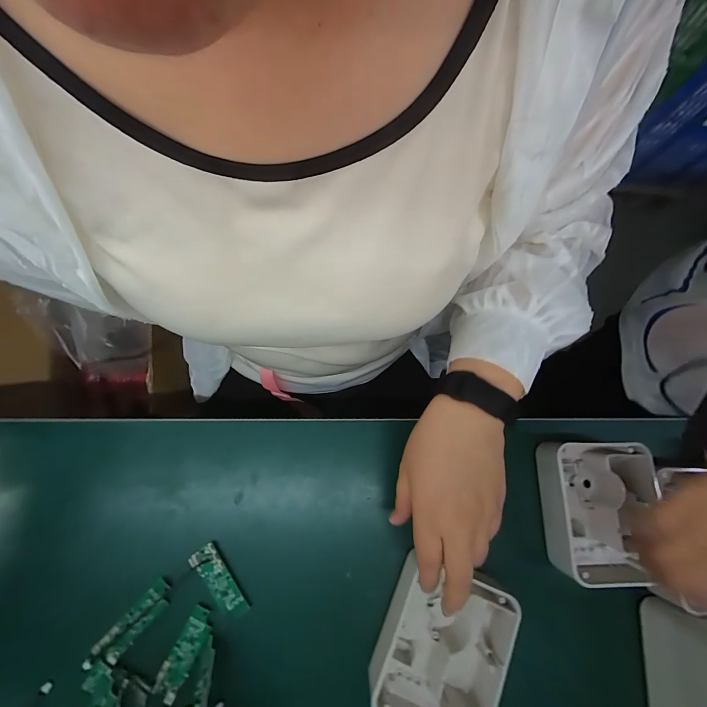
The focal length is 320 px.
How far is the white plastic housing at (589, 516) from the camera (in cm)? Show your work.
Opposite edges: (597, 442), (597, 588)
True size ~ 14.7 cm
Size in the image = 588 - 442 = 146 px
Depth = focal length * true size / size in the image = 320 * 14.7 / 146 = 32.2 cm
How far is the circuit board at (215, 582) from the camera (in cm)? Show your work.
Opposite edges: (199, 549), (238, 614)
True size ~ 7.1 cm
Size in the image = sqrt((238 - 199)**2 + (614 - 549)**2) = 76 px
Depth = focal length * true size / size in the image = 320 * 7.1 / 76 = 29.9 cm
